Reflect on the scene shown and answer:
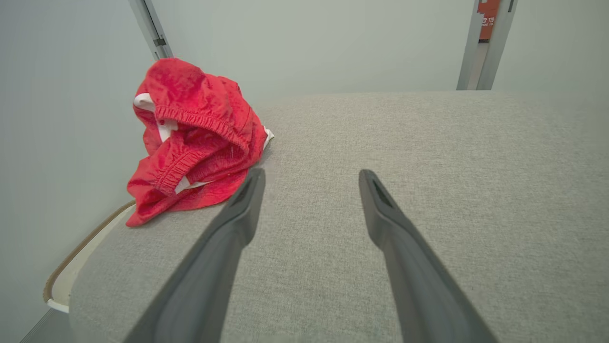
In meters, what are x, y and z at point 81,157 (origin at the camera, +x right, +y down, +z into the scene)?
(-0.540, -0.016, 0.541)

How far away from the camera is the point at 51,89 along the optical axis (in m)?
0.47

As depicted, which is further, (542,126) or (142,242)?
(542,126)

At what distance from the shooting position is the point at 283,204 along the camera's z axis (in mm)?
253

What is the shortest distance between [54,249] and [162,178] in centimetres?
51.4

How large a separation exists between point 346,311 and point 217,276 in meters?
0.15

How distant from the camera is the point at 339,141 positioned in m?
0.33

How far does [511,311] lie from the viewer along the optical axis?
0.15 meters

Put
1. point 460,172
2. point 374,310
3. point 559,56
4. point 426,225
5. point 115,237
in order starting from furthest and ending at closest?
1. point 559,56
2. point 115,237
3. point 460,172
4. point 426,225
5. point 374,310

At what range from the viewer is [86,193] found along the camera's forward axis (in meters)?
0.55

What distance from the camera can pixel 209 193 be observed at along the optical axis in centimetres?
27.2

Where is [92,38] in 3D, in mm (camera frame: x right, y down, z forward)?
(-526, -314, 548)

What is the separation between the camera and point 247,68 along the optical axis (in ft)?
2.61

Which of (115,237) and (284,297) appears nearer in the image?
(284,297)

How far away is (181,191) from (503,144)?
0.38 m

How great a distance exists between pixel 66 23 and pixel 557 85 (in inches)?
50.07

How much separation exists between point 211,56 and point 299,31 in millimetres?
325

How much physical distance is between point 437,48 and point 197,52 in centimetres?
76.4

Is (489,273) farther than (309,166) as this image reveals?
No

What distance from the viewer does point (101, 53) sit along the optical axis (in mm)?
571

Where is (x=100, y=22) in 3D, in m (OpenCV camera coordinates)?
(-0.521, -0.363, 0.562)

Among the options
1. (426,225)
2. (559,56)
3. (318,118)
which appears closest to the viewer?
(426,225)

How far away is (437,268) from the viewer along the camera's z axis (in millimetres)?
61
